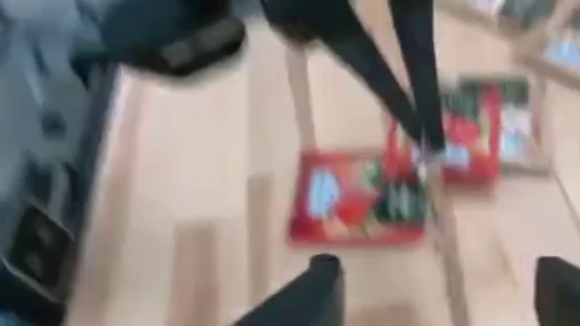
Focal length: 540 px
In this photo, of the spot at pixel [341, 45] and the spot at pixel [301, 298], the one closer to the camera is the spot at pixel [301, 298].
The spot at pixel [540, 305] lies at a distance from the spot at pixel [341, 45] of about 135 mm.
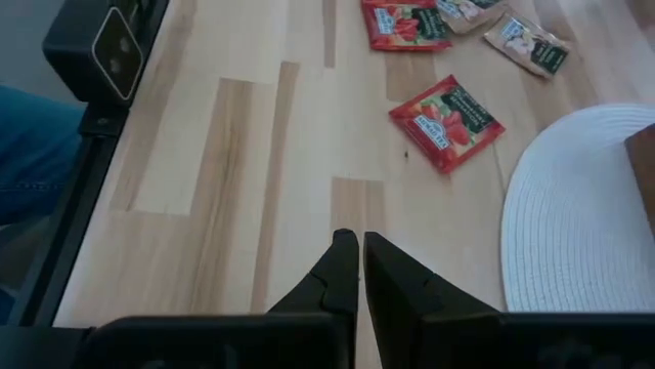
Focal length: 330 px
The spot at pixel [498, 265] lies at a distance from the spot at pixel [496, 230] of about 25 mm.
